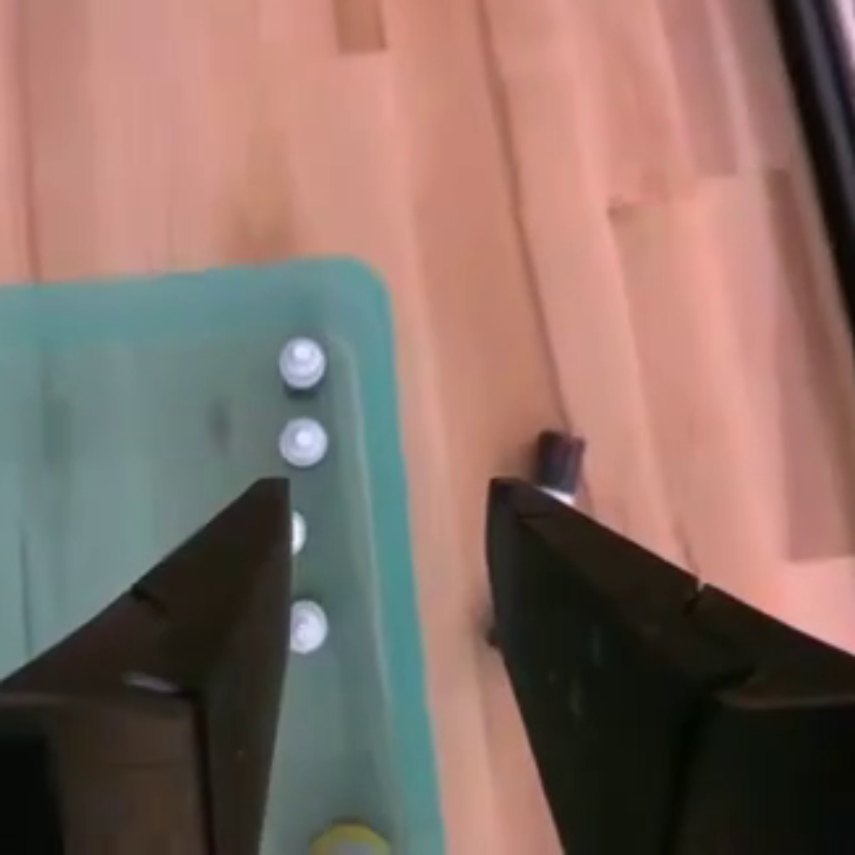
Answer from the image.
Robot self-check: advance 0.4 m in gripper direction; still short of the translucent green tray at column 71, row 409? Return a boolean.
False
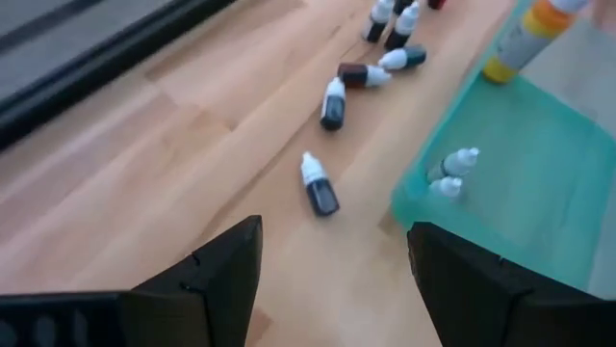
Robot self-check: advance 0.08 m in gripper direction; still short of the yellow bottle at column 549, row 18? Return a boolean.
True
